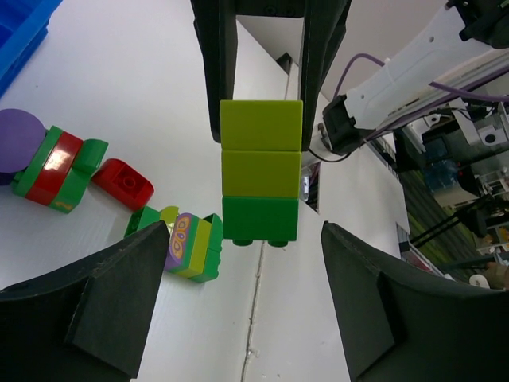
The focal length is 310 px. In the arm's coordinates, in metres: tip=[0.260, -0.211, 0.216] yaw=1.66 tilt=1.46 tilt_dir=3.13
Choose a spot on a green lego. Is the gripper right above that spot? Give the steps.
Green lego: at (267, 174)
Going straight down, the gripper lands at: (243, 230)
Offset right in the picture ≈ -0.014 m (measured in the arm's xy plane; from this camera angle, the point appears right of the landing spot)
Offset up in the picture ≈ 0.009 m
Picture right, in the arm's axes = (cos(yaw), sin(yaw)) = (cos(1.66), sin(1.66)) = (-0.089, 0.996)
Picture up, in the arm's axes = (-sin(yaw), cos(yaw)) = (-0.996, -0.089)
Move = offset right × picture right + offset up × picture up = -0.014 × (-0.089, 0.996) + 0.009 × (-0.996, -0.089) = (-0.008, -0.015) m
Goal = tip + move = (0.260, -0.211) + (-0.008, -0.015) = (0.252, -0.226) m
Length of the move = √((-0.008)² + (-0.015)²) = 0.017 m
Lined up (within 0.02 m)? 0.017 < 0.02, so yes
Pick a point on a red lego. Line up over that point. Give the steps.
Red lego: at (117, 178)
Going straight down, the gripper lands at: (243, 230)
Offset right in the picture ≈ -0.015 m
Offset up in the picture ≈ 0.120 m
Picture right, in the arm's axes = (cos(yaw), sin(yaw)) = (cos(1.66), sin(1.66)) = (-0.089, 0.996)
Picture up, in the arm's axes = (-sin(yaw), cos(yaw)) = (-0.996, -0.089)
Move = offset right × picture right + offset up × picture up = -0.015 × (-0.089, 0.996) + 0.120 × (-0.996, -0.089) = (-0.118, -0.026) m
Goal = tip + move = (0.260, -0.211) + (-0.118, -0.026) = (0.142, -0.237) m
Length of the move = √((-0.118)² + (-0.026)²) = 0.121 m
Lined up to begin with (within 0.02 m)? 0.121 ≥ 0.02, so no
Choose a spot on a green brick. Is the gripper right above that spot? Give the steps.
Green brick: at (253, 125)
Going straight down, the gripper lands at: (243, 230)
Offset right in the picture ≈ -0.027 m (measured in the arm's xy plane; from this camera angle, the point appears right of the landing spot)
Offset up in the picture ≈ 0.023 m
Picture right, in the arm's axes = (cos(yaw), sin(yaw)) = (cos(1.66), sin(1.66)) = (-0.089, 0.996)
Picture up, in the arm's axes = (-sin(yaw), cos(yaw)) = (-0.996, -0.089)
Move = offset right × picture right + offset up × picture up = -0.027 × (-0.089, 0.996) + 0.023 × (-0.996, -0.089) = (-0.021, -0.029) m
Goal = tip + move = (0.260, -0.211) + (-0.021, -0.029) = (0.239, -0.240) m
Length of the move = √((-0.021)² + (-0.029)²) = 0.036 m
Lined up (within 0.02 m)? 0.036 ≥ 0.02, so no
